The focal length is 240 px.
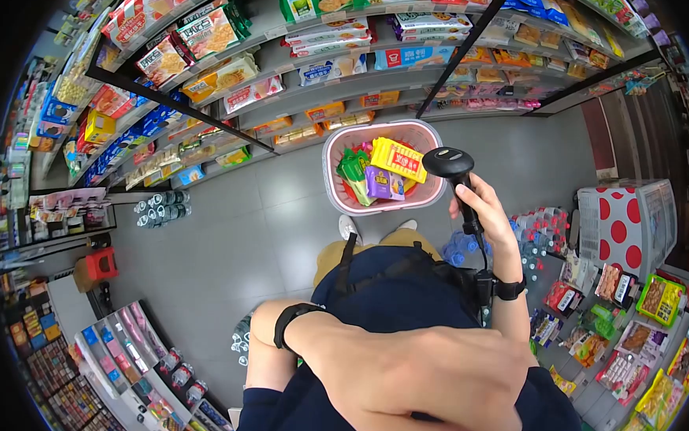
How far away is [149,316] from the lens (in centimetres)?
155.1

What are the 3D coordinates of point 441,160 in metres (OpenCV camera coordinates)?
(0.160, -0.092, 0.373)

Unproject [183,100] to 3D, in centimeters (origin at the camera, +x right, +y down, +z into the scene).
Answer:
(-54.9, -39.1, 61.7)

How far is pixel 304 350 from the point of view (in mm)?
176

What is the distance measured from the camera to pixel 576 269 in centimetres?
81.9

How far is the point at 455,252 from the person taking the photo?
1.342 meters

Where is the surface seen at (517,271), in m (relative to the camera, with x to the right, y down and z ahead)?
(0.298, 0.096, 0.334)

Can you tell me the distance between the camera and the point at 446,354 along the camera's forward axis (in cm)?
9.6

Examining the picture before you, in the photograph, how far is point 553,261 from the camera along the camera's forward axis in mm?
1152

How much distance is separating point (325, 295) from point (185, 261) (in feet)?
6.784

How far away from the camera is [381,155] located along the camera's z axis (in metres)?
0.805

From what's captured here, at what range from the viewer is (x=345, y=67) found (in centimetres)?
70.9

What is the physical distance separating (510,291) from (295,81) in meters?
0.885

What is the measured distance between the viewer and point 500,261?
348mm

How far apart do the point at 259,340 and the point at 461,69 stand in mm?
1180

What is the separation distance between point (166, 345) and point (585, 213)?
3.974m
